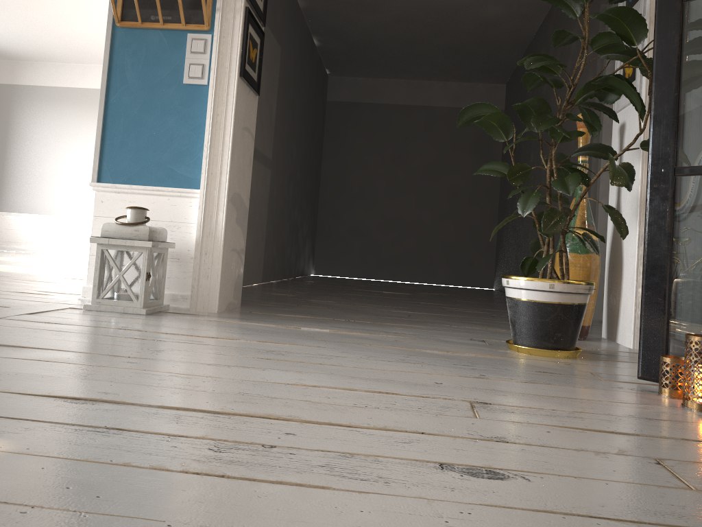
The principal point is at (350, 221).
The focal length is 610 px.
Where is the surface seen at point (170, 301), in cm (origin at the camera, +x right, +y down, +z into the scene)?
(-89, 39, 298)

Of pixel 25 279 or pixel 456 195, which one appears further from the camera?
pixel 456 195

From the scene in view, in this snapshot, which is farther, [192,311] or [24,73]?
[24,73]

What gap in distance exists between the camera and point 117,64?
3101mm

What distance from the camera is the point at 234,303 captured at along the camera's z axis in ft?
10.6

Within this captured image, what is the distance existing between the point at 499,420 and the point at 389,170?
307 inches

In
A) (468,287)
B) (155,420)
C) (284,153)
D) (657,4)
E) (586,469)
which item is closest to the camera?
(586,469)

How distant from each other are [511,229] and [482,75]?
7.85ft

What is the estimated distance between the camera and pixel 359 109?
908 centimetres

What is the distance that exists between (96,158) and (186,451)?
245cm

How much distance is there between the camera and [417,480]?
906 mm

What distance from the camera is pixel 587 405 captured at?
1.51m

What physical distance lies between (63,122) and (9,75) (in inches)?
47.1

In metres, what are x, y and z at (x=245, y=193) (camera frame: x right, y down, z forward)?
(-0.58, -0.15, 3.30)

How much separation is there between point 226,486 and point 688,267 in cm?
156

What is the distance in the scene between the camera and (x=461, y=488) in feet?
2.92

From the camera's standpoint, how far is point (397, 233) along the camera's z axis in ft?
29.3

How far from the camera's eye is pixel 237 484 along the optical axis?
0.84m

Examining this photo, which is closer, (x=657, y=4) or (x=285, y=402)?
(x=285, y=402)

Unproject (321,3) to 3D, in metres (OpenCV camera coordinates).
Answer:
(-0.32, -2.35, 6.51)

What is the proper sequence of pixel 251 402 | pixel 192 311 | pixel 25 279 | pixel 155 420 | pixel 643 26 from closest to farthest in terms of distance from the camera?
pixel 155 420 → pixel 251 402 → pixel 643 26 → pixel 192 311 → pixel 25 279

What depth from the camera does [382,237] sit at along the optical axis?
8930 millimetres

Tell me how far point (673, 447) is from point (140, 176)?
261cm
